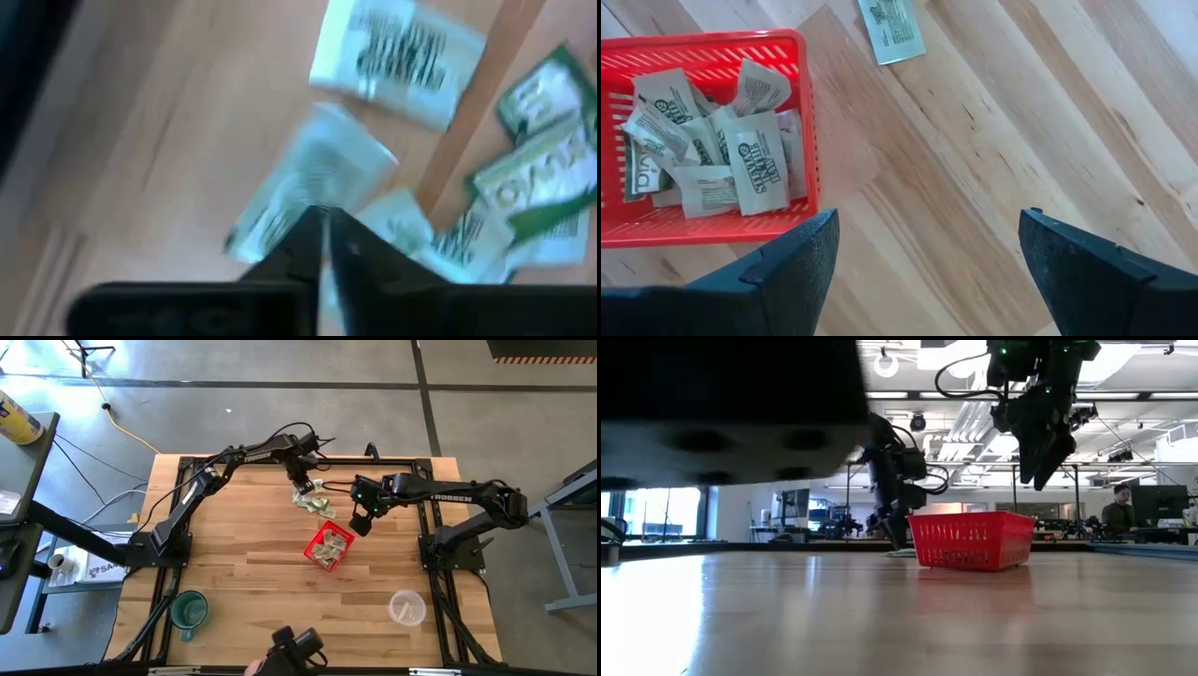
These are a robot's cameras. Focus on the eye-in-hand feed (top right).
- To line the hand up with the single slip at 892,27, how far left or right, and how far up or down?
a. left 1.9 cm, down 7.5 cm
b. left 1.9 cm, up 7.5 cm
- b
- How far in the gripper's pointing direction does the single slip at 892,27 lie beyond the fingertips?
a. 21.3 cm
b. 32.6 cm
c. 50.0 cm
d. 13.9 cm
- d
